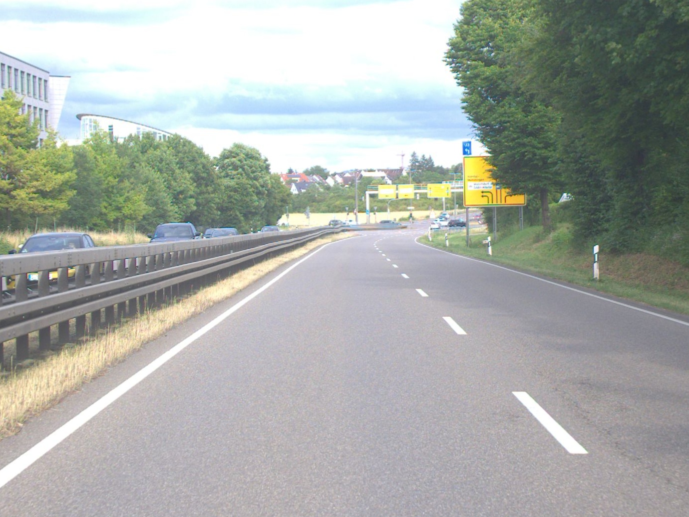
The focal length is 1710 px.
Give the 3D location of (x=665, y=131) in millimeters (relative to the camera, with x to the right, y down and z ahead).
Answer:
(10198, -4014, 54223)

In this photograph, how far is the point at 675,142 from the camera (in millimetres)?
53997

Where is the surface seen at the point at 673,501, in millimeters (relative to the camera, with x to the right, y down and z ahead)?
(1806, 1325, 9411)

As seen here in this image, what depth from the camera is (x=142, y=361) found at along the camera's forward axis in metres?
18.5

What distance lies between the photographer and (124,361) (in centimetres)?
1807

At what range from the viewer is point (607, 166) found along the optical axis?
68.0m

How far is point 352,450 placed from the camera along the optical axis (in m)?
11.4

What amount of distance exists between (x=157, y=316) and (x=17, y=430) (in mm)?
13813

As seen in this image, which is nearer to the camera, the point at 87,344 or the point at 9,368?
the point at 9,368

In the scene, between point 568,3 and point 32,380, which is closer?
point 32,380

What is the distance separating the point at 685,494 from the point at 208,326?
1535 cm

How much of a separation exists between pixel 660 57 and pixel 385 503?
3537cm

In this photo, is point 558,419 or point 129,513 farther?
point 558,419

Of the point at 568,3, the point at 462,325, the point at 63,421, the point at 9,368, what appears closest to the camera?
the point at 63,421

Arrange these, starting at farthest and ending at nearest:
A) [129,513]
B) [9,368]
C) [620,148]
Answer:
[620,148], [9,368], [129,513]

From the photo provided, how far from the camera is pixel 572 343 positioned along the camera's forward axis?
70.6ft

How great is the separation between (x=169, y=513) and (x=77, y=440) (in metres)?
3.14

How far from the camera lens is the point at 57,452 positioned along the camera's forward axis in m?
11.3

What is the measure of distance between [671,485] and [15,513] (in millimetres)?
3753

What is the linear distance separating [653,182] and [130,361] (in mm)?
44194

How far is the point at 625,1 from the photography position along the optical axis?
45087 mm

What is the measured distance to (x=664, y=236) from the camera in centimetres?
5705

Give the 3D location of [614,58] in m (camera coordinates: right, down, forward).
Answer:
(7.22, -5.32, 45.74)
